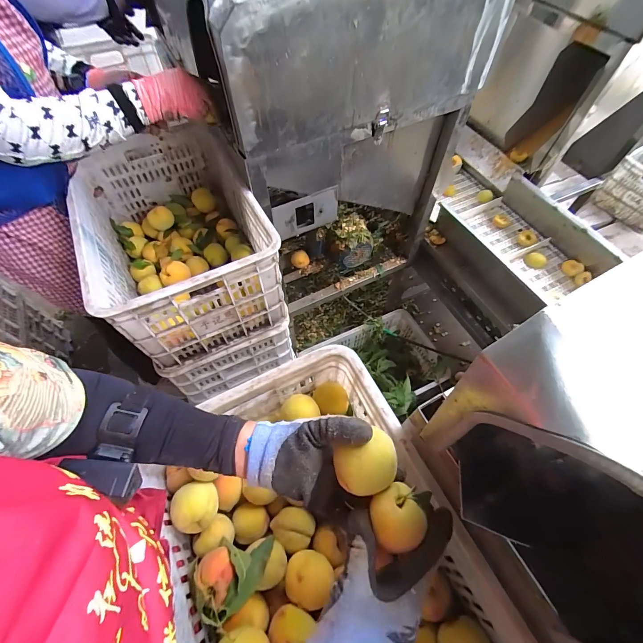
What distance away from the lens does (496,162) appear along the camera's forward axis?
4.533 feet

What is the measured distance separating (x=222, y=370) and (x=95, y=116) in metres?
0.588

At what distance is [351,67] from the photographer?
0.598 m

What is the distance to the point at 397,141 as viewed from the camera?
819 millimetres

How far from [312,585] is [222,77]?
0.778 metres

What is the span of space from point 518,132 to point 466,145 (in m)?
0.204

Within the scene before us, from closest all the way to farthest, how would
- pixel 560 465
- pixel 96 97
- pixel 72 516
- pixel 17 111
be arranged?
pixel 72 516, pixel 560 465, pixel 17 111, pixel 96 97

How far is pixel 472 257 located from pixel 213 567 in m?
1.197

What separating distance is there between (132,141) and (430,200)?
2.936ft

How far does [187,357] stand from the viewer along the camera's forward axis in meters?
0.765

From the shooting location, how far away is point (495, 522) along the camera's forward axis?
322 millimetres

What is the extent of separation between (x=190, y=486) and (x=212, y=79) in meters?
0.666

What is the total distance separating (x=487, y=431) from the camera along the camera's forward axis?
35.4cm

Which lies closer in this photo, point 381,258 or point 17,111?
point 17,111

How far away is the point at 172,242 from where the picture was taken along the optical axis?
88.5cm

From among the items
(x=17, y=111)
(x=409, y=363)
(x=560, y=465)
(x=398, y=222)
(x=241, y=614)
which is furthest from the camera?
(x=409, y=363)

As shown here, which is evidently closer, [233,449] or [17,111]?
[233,449]

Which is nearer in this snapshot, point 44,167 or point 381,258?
point 44,167

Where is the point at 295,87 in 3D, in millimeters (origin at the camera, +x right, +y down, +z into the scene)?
(-47, -412, 565)

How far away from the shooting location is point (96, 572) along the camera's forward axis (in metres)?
0.195

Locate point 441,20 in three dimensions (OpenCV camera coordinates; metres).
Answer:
(0.232, -0.581, 0.618)

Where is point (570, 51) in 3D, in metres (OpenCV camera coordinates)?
(0.827, -0.897, 1.063)

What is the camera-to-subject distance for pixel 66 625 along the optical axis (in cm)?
17.0
